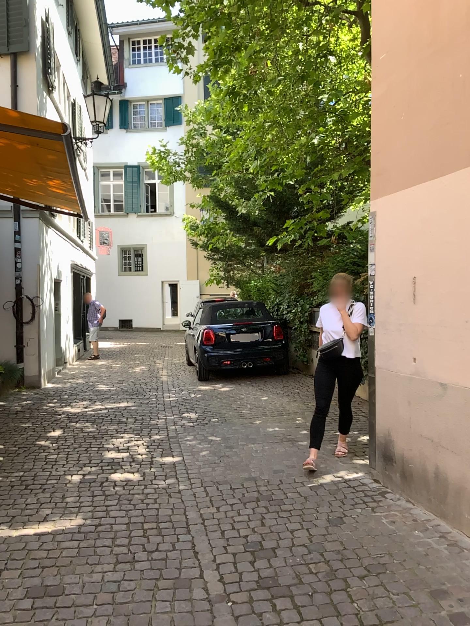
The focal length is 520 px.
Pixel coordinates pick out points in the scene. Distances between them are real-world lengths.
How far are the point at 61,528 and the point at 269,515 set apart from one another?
1.33 meters

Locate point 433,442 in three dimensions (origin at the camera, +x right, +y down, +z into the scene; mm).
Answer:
(1266, 844, 3354)

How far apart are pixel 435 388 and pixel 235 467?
6.15 ft

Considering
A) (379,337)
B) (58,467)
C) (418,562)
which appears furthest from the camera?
(58,467)

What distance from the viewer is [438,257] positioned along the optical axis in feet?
10.8

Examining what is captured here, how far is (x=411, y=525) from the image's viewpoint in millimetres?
3217

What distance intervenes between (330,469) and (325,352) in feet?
3.16

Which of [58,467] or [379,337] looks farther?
[58,467]

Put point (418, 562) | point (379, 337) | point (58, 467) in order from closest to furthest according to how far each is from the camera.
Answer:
1. point (418, 562)
2. point (379, 337)
3. point (58, 467)

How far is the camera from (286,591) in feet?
8.46

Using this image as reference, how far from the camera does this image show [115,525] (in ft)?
10.9

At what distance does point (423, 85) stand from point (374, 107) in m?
0.65

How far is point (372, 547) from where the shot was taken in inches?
117

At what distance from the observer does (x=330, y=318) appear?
4.50 metres

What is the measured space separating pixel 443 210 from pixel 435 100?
0.70 metres

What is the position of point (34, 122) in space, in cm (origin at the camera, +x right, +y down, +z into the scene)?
(-149, -139, 385)

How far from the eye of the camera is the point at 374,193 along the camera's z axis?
4.04m

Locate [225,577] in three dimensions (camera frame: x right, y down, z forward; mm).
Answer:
(-56, 1387, 2725)

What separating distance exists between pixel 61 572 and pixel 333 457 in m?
2.50

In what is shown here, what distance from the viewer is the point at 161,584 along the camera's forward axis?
2.66 metres

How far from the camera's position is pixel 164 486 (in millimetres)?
4008
